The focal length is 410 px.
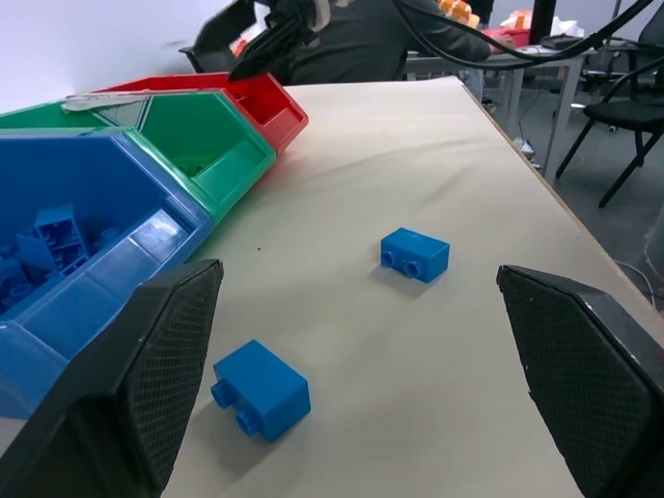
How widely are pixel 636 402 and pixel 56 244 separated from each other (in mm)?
234

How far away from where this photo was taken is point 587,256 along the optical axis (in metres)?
0.225

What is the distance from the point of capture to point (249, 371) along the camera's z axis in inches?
5.88

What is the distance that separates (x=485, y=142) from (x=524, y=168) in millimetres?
77

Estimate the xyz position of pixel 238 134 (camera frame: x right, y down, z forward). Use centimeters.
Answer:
(-7.4, -9.3, 32.4)

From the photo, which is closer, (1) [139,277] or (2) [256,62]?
(1) [139,277]

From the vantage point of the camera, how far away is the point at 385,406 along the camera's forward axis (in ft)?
0.493

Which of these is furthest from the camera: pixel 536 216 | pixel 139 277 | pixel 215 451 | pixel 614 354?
pixel 536 216

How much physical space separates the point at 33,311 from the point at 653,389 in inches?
6.64

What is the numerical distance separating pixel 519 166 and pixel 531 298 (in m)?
0.297

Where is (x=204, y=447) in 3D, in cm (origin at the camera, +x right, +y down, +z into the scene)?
(-4.4, 6.8, 14.0)

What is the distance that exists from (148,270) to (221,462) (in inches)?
3.53

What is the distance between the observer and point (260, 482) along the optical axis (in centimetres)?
12.9

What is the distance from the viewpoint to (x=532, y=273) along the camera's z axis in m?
0.091

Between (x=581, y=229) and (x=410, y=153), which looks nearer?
(x=581, y=229)

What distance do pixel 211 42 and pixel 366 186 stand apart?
0.627ft

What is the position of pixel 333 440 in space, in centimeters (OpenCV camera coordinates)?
(0.1, 6.5, 14.0)

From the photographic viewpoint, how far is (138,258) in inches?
7.15

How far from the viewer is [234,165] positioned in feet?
0.937

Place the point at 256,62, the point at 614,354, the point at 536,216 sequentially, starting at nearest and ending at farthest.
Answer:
the point at 614,354, the point at 536,216, the point at 256,62

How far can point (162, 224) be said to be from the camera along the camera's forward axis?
20.3 cm

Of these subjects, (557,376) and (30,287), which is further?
(30,287)

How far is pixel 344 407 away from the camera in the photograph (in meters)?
0.152
